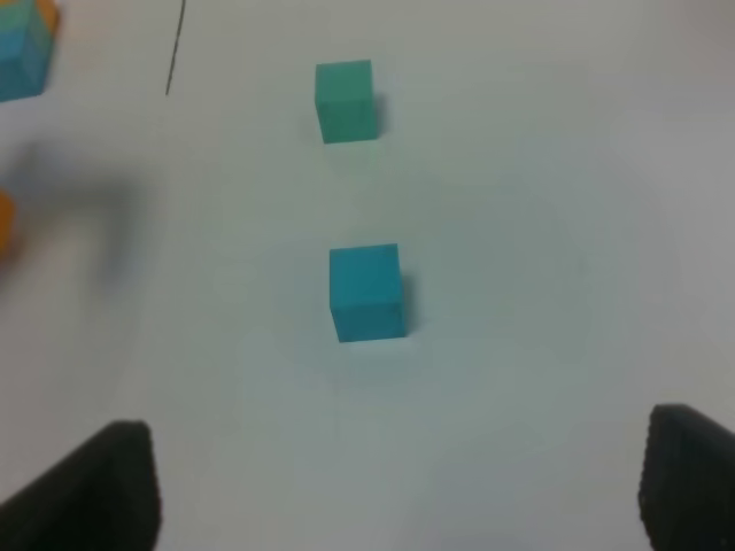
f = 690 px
Vertical direction in the photo, the blue block @ (x=368, y=290) to the teal-green block @ (x=346, y=101): up.
Decreasing the gripper's distance from the teal-green block @ (x=346, y=101) requires a lateral move to the left.
